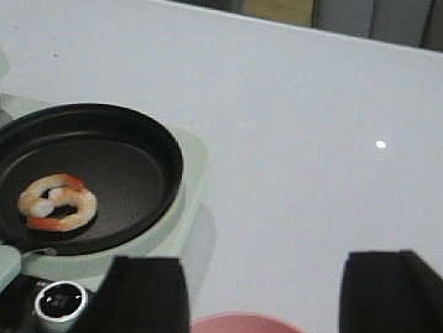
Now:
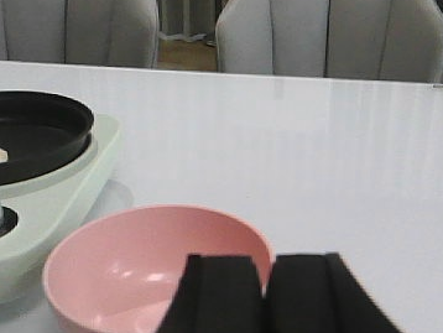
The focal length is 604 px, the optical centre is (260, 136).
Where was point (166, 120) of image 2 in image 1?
[256, 107]
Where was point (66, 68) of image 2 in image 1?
[156, 4]
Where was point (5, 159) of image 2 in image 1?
[93, 210]
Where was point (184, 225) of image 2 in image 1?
[266, 324]
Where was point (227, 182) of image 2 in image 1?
[312, 220]
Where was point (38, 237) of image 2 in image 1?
out of view
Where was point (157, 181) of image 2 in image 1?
[241, 208]
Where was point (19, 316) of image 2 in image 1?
out of view
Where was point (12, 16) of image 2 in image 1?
out of view
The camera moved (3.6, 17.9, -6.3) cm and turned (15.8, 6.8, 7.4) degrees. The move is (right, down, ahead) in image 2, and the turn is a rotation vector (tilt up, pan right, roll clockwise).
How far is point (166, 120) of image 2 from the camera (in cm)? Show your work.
Match in image 1: (256, 107)
Lens distortion: small
With the camera's turn undone = (256, 107) rotated by (-15.8, -6.8, -7.4) degrees = (190, 282)
Parallax in y = 282 - 120 = 162 px
Pixels from centre = 282 - 136 = 146 px
Depth = (focal length * move down - pixels from centre * move ahead) / parallax = (604 * 17.9 - 146 * (-6.3)) / 162 = (10811.6 - (-919.8)) / 162 = 11731.4 / 162 = 72.4 cm
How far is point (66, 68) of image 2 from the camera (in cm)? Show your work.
Match in image 1: (156, 4)
Lens distortion: small
With the camera's turn undone = (156, 4) rotated by (-15.8, -6.8, -7.4) degrees = (77, 190)
Parallax in y = 190 - 68 = 122 px
Pixels from centre = 190 - 136 = 54 px
Depth = (focal length * move down - pixels from centre * move ahead) / parallax = (604 * 17.9 - 54 * (-6.3)) / 122 = (10811.6 - (-340.2)) / 122 = 11151.8 / 122 = 91.4 cm
